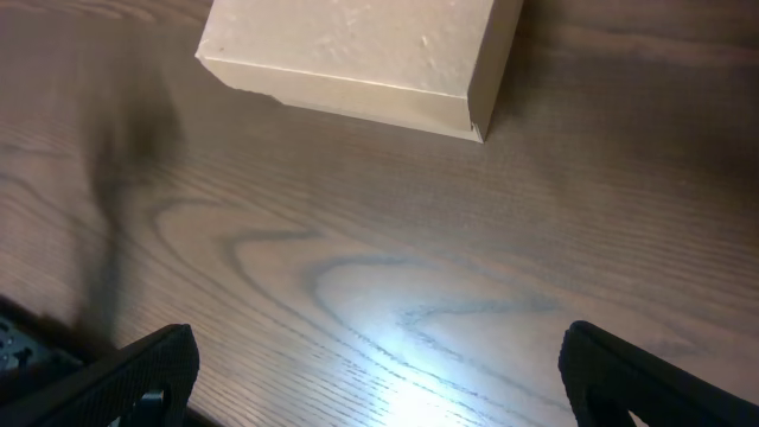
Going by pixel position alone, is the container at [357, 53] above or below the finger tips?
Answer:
above
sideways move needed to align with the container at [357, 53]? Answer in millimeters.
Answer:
left 12 millimeters
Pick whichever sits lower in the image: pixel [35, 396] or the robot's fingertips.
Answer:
pixel [35, 396]
